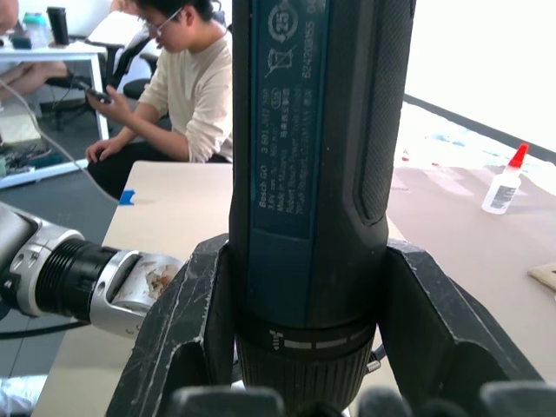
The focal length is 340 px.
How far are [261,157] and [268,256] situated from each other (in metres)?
0.021

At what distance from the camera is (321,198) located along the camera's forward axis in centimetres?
6.6

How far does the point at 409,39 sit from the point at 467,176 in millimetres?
750

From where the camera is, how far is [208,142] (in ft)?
3.678

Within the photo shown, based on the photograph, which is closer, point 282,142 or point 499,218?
point 282,142

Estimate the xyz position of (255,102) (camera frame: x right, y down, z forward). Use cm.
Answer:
(-0.5, -1.9, 6.5)

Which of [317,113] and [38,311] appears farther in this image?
[38,311]

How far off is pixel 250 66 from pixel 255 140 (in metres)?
0.014

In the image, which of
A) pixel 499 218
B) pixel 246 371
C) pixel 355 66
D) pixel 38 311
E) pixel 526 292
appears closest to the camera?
pixel 355 66

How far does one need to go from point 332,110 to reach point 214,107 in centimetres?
109.1

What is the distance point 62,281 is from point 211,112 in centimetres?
93.1

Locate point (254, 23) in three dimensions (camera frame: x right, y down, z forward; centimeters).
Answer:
(-0.5, -3.2, 6.1)

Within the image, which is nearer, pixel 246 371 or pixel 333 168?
pixel 333 168

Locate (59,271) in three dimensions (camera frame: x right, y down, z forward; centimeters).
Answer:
(-15.3, 4.8, 23.4)

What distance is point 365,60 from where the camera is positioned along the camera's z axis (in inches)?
2.38

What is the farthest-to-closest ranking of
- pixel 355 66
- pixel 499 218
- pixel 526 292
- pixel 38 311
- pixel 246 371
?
1. pixel 499 218
2. pixel 526 292
3. pixel 38 311
4. pixel 246 371
5. pixel 355 66

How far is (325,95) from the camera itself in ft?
0.200

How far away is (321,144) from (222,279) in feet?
0.116

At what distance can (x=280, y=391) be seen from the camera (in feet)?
0.276

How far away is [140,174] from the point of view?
0.569 metres

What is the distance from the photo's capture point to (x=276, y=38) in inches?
2.38

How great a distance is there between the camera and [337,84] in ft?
0.199

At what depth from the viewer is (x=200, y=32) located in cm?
102.1
